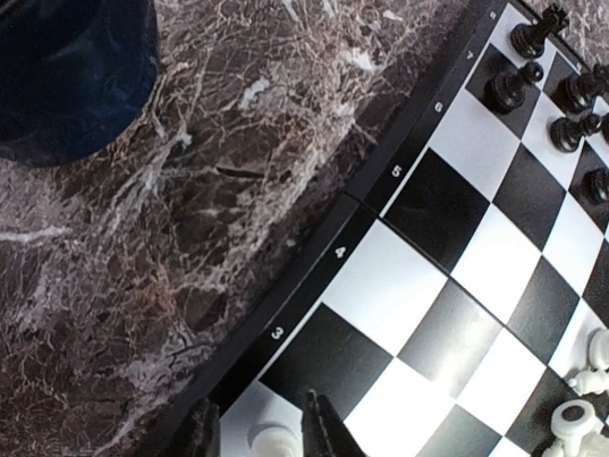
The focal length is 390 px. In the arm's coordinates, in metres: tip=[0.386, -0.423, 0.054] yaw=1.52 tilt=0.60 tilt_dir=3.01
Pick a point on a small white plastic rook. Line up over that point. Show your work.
Small white plastic rook: at (276, 447)
Spot straight below the gripper: (257, 394)
Error right in the image ≈ 0.005 m
Error up in the image ≈ -0.016 m
Image right, in the arm's axes = (cos(yaw), sin(yaw)) = (cos(1.52), sin(1.52)) = (0.051, 0.999)
Image up, in the arm's axes = (-sin(yaw), cos(yaw)) = (-0.999, 0.051)
Move = error right × image right + error up × image up = 0.005 × (0.051, 0.999) + (-0.016) × (-0.999, 0.051) = (0.016, 0.004) m
Goal = tip + move = (0.386, -0.423) + (0.016, 0.004) = (0.402, -0.419) m
Distance to move = √(0.016² + 0.004²) = 0.016 m
Lined up before moving (within 0.02 m)? 0.016 < 0.02, so yes
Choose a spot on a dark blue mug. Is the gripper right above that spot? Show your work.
Dark blue mug: at (28, 35)
Spot straight below the gripper: (257, 394)
Error right in the image ≈ -0.047 m
Error up in the image ≈ 0.082 m
Image right, in the arm's axes = (cos(yaw), sin(yaw)) = (cos(1.52), sin(1.52)) = (0.051, 0.999)
Image up, in the arm's axes = (-sin(yaw), cos(yaw)) = (-0.999, 0.051)
Move = error right × image right + error up × image up = -0.047 × (0.051, 0.999) + 0.082 × (-0.999, 0.051) = (-0.084, -0.043) m
Goal = tip + move = (0.386, -0.423) + (-0.084, -0.043) = (0.302, -0.466) m
Distance to move = √((-0.084)² + (-0.043)²) = 0.094 m
Lined up (within 0.02 m)? 0.094 ≥ 0.02, so no
